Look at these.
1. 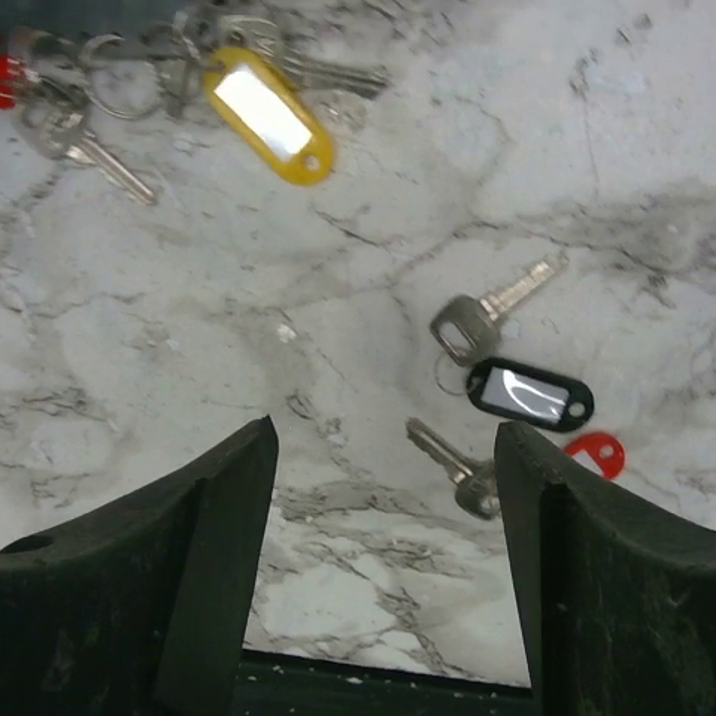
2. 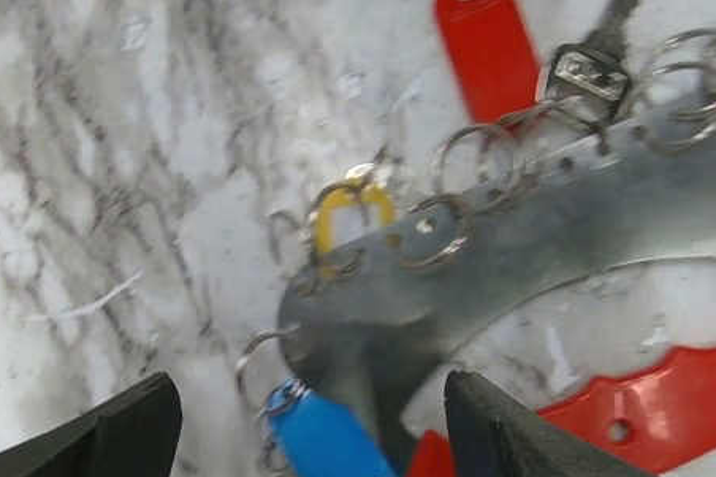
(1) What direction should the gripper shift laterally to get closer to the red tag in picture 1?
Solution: right
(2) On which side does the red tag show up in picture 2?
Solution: right
